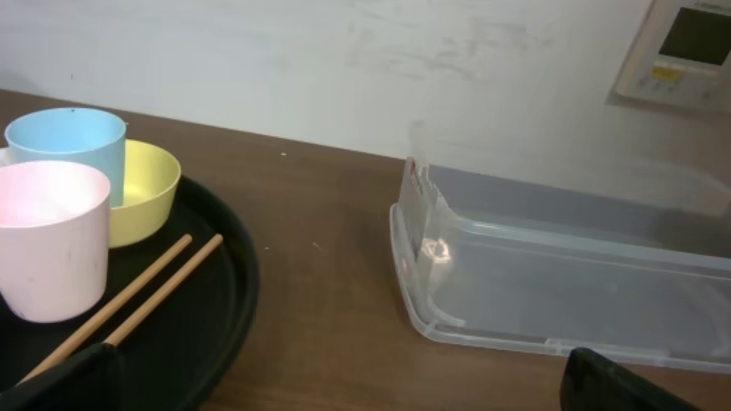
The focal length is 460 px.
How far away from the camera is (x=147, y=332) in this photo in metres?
0.29

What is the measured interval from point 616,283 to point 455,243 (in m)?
0.12

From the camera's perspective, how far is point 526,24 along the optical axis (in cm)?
55.3

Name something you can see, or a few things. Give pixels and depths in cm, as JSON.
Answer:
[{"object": "tray", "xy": [174, 351], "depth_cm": 28.3}, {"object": "white wall", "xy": [315, 31], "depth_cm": 55.0}, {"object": "white panel", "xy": [694, 43], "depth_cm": 56.4}]

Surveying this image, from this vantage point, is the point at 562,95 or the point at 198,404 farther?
the point at 562,95

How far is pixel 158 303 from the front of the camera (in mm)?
308

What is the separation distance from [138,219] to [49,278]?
0.09 meters

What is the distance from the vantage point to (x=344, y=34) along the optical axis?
553mm

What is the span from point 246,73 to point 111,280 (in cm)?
33.5

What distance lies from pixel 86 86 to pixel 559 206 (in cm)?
59.8

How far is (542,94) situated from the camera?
0.60 metres

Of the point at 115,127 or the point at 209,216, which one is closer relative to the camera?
the point at 115,127

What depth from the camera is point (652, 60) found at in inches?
22.59

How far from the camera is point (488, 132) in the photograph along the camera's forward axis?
0.62 metres

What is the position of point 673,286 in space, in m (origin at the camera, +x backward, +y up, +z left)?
(-0.330, -0.056, -0.213)

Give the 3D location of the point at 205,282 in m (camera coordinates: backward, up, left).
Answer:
(-0.342, -0.058, 0.121)

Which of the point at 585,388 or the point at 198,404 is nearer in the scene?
the point at 585,388

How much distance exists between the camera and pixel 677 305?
343 mm
